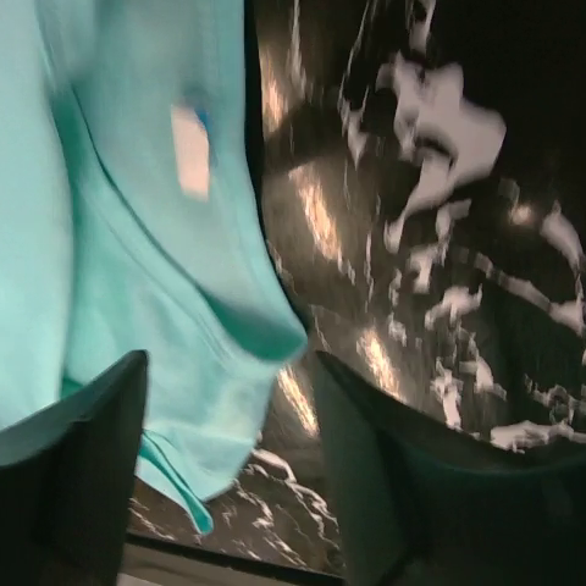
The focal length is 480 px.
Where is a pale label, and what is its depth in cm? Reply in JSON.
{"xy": [189, 149], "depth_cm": 16.5}
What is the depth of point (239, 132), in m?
0.15
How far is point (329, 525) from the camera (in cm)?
33.1
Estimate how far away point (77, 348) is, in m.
0.28
